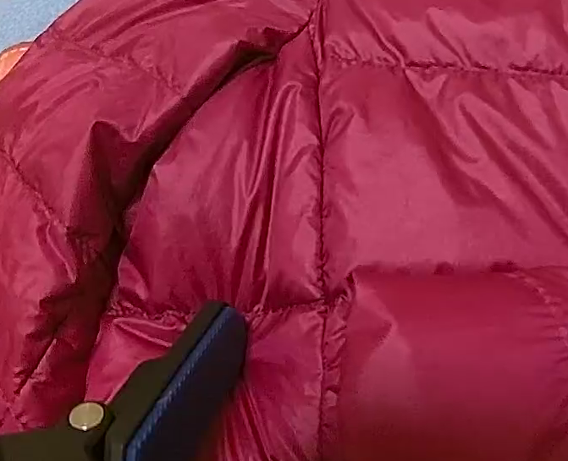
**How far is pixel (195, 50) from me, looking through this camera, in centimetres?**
~13.5 centimetres

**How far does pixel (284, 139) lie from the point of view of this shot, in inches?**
~4.8 inches

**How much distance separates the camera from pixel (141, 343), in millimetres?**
~116 millimetres

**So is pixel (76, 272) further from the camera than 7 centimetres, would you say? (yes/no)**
yes

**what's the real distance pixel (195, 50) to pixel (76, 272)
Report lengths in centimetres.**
~6.5 centimetres

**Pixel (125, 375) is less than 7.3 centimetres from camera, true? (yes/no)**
no

